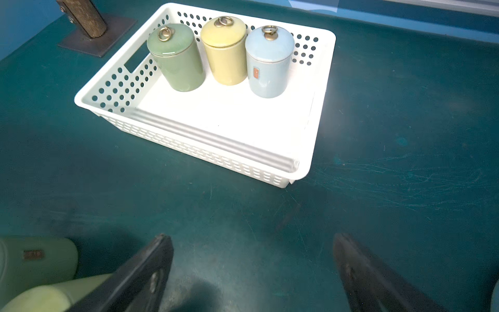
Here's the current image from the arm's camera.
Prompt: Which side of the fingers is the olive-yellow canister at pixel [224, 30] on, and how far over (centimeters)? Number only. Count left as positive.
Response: +4.5

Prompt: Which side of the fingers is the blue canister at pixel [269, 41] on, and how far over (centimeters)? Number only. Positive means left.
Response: -2.9

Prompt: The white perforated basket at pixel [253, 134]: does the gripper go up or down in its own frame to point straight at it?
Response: down

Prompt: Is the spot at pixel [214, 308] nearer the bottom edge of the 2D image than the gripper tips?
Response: yes

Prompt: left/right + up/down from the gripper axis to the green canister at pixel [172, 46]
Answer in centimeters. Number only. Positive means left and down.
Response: (+12.9, -10.0)

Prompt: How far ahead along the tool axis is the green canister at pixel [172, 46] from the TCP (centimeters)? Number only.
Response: 26.1

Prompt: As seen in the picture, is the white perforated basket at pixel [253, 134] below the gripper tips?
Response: no

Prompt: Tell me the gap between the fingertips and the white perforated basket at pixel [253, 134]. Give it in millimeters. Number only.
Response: 233

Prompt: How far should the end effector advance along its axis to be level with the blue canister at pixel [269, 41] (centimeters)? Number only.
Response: 25.3

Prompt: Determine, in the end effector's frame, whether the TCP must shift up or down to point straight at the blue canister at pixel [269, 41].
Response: up

